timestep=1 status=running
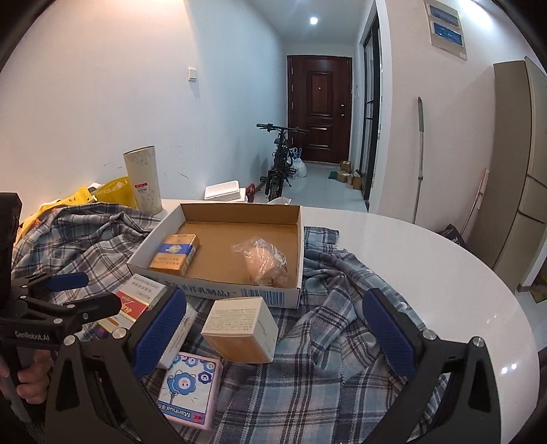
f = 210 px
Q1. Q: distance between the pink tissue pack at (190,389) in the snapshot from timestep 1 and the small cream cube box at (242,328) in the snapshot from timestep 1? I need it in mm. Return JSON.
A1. {"value_mm": 76}

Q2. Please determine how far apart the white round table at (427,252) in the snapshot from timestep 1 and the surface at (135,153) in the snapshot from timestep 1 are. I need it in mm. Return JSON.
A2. {"value_mm": 636}

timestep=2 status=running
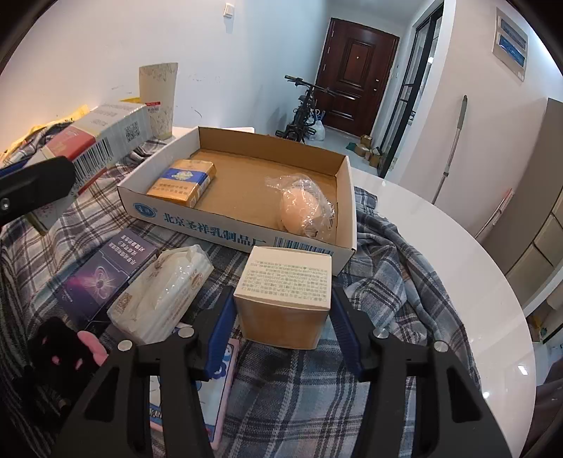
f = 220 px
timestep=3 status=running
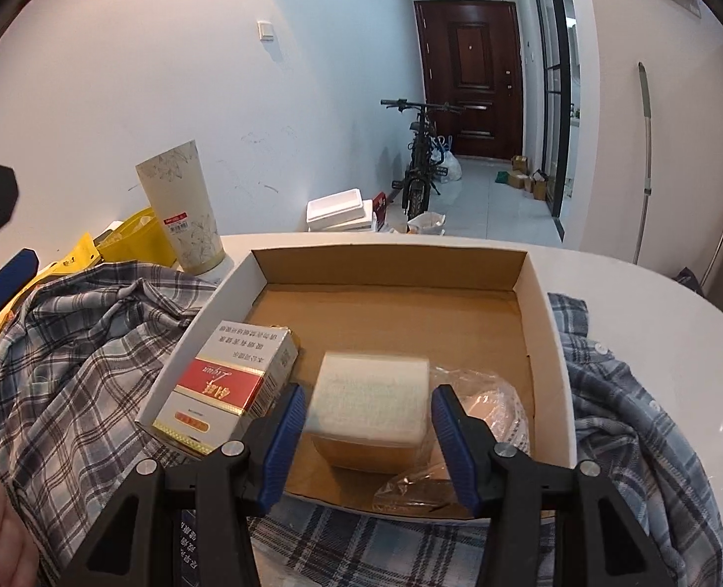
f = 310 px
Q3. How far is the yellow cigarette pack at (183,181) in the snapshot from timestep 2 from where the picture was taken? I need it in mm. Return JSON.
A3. {"value_mm": 219}

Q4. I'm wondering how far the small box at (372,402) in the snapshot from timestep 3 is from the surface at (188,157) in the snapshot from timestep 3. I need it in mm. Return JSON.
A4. {"value_mm": 330}

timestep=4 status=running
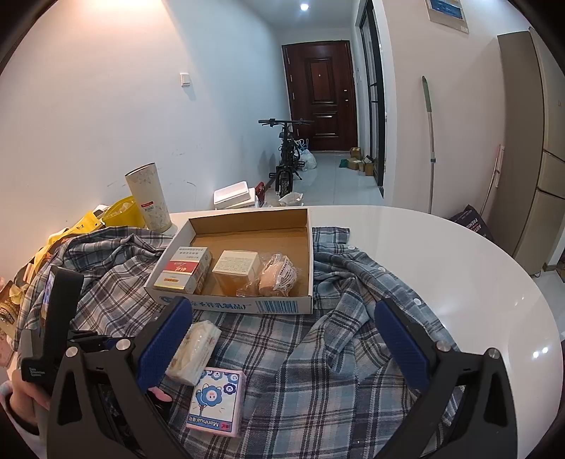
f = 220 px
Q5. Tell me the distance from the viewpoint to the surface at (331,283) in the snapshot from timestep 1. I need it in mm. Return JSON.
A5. {"value_mm": 256}

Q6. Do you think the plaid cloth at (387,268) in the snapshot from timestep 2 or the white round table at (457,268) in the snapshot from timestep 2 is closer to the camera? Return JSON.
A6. {"value": "plaid cloth"}

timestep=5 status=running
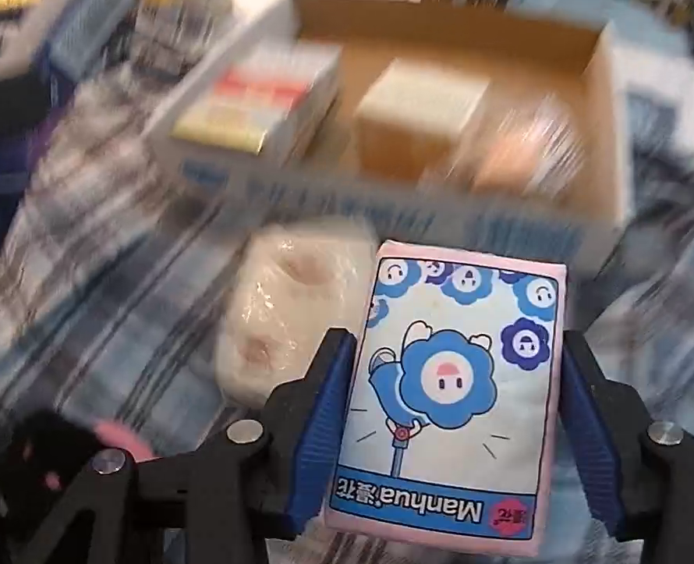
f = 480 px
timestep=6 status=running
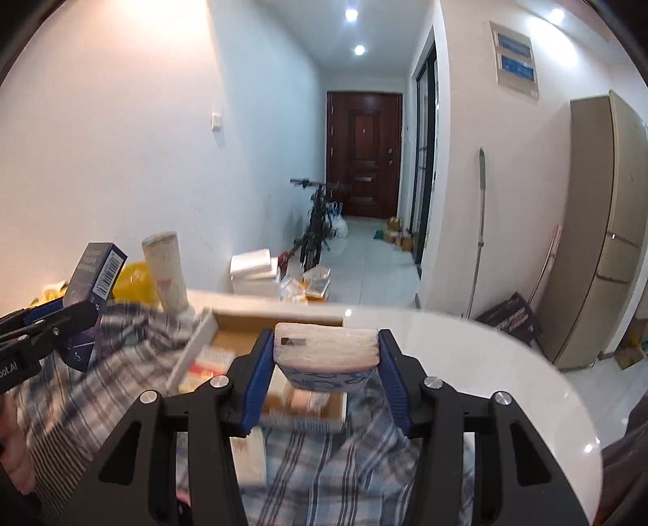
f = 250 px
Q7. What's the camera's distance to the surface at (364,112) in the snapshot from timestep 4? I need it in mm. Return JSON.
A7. {"value_mm": 2704}

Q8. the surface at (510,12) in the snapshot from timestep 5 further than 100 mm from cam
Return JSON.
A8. {"value": true}

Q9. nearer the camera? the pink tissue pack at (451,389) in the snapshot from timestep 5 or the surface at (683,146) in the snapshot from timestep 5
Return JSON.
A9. {"value": "pink tissue pack at (451,389) in the snapshot from timestep 5"}

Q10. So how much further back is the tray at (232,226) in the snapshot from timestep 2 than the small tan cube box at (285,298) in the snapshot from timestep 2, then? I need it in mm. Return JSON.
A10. {"value_mm": 66}

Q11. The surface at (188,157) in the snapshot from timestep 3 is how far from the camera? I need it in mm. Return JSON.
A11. {"value_mm": 284}

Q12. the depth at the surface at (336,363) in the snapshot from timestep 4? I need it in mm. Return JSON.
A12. {"value_mm": 178}

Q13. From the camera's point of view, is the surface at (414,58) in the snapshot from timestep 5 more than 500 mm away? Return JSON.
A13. {"value": false}

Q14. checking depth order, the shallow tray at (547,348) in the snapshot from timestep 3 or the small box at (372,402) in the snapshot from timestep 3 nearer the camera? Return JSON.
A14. {"value": "small box"}

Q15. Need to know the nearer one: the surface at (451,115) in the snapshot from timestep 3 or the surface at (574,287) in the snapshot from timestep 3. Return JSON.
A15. {"value": "surface at (574,287) in the snapshot from timestep 3"}

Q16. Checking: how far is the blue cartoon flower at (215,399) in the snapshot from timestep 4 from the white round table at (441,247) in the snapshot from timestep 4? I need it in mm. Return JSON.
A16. {"value_mm": 412}

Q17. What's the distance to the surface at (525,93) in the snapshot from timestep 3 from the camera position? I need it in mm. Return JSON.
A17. {"value_mm": 2567}

